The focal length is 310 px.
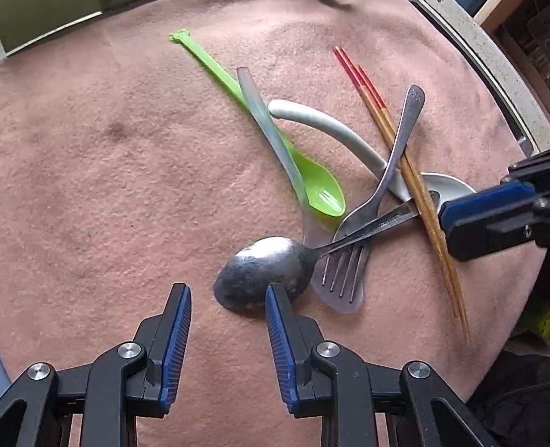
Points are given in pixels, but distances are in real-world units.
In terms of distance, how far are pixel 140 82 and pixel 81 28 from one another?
10.1 centimetres

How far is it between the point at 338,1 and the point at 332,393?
1.102ft

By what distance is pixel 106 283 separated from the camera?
0.442ft

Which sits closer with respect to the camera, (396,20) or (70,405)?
(70,405)

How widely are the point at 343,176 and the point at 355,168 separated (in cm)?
1.2

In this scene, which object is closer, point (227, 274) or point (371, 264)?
point (227, 274)

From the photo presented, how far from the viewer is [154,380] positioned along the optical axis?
0.07 m

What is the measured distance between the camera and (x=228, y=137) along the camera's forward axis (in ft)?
0.57

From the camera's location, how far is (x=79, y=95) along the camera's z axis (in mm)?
156

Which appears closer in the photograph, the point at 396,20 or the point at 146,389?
the point at 146,389

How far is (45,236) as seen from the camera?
13.2 cm

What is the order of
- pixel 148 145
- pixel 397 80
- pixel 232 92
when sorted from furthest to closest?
pixel 397 80, pixel 232 92, pixel 148 145

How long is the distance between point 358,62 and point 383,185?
0.12 meters

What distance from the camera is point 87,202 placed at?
5.59 inches

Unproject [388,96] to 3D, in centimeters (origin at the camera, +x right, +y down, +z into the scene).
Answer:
(9.7, -10.2, 22.6)

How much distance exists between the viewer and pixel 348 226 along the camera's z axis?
175 millimetres

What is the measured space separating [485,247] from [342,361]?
3.45 inches

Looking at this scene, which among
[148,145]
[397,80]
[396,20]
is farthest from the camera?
[396,20]

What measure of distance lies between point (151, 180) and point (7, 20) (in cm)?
23.4

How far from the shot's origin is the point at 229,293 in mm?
147

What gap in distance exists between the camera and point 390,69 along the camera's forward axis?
9.49 inches

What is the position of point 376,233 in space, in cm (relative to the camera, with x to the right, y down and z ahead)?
(6.2, 0.6, 17.9)

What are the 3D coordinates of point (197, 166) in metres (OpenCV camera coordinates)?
(-0.043, -0.032, 0.164)
